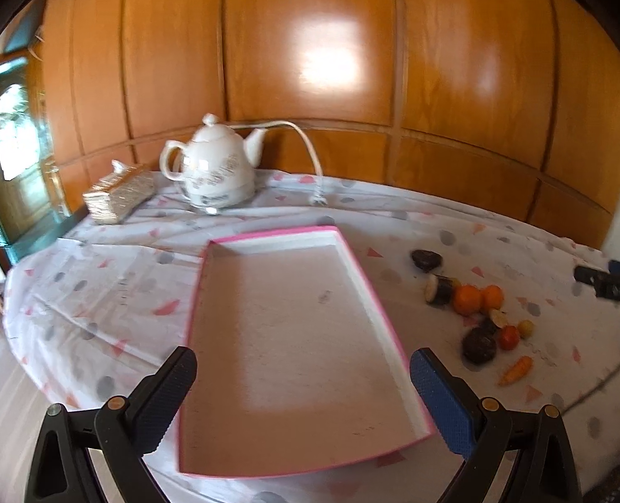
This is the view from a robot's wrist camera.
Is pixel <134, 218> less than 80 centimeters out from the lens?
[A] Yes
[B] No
A
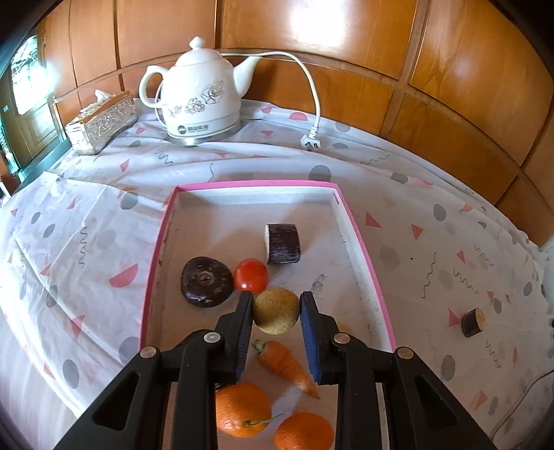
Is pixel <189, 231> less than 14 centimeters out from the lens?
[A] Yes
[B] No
B
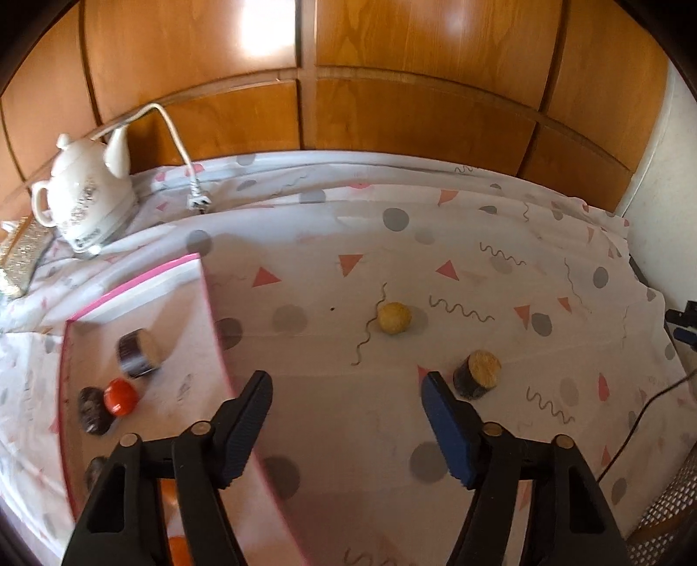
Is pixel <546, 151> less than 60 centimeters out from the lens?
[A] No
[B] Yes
B
